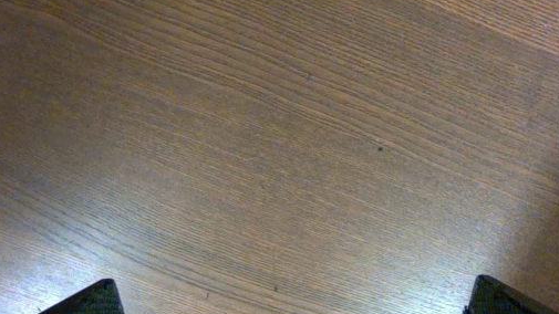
Depth to the point at (121,53), please.
[A] 22.8 inches [B] 10.8 inches

B

Depth to the point at (190,30), please.
[A] 10.5 inches [B] 20.5 inches [C] 40.1 inches

A

Distance between the point at (121,53) and the point at (110,222) please
[A] 2.6 inches [B] 5.3 inches

B

How far into the scene is the point at (110,17), counting from the camera?
[A] 6.4 inches [B] 10.7 inches [C] 3.9 inches

B

